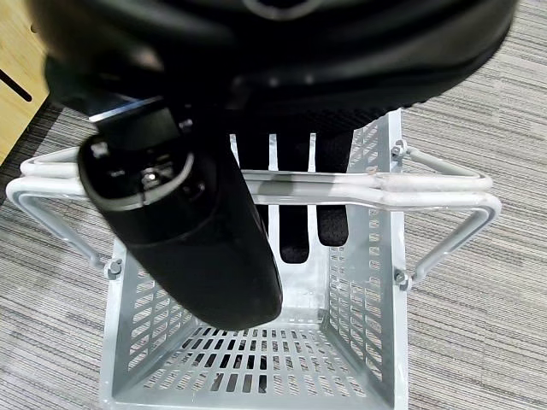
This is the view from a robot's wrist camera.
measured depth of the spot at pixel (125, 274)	232 mm.
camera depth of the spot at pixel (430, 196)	106 mm.
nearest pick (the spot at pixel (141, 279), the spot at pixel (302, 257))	The spot at pixel (302, 257).
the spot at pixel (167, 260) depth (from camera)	63 mm.
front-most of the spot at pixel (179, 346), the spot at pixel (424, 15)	The spot at pixel (424, 15).
